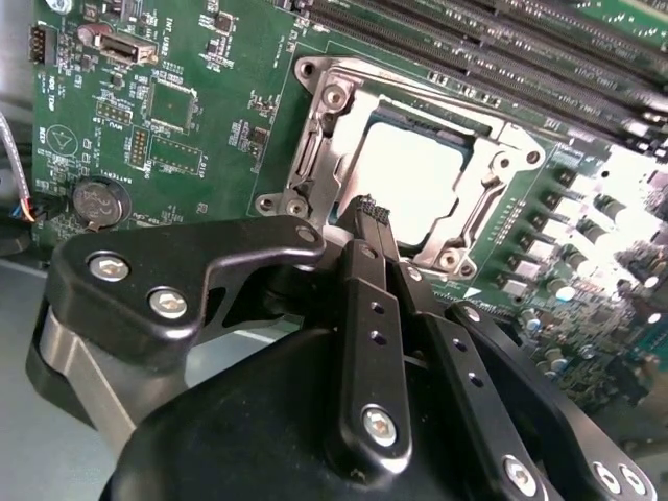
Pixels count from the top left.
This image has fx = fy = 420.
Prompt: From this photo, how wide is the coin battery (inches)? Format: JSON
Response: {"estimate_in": 0.9}

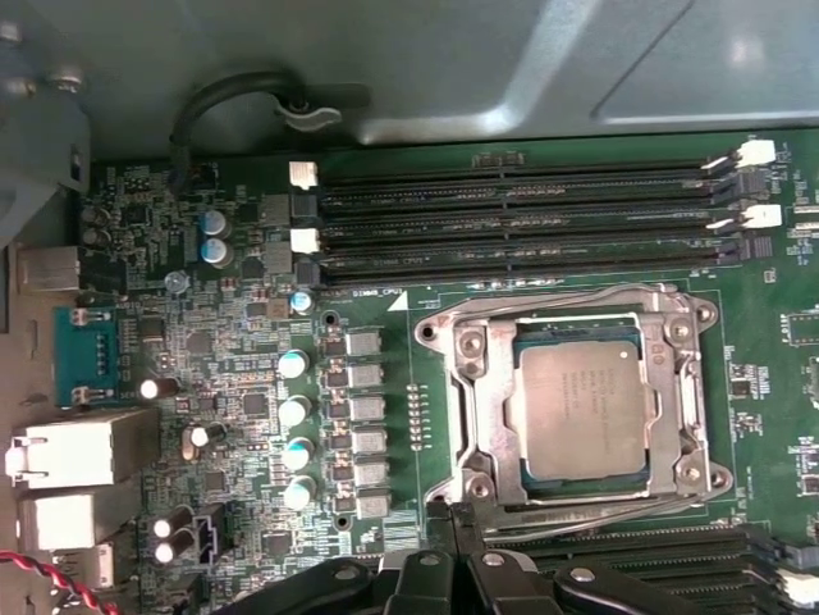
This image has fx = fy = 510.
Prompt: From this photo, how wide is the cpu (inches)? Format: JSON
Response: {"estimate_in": 1.7}

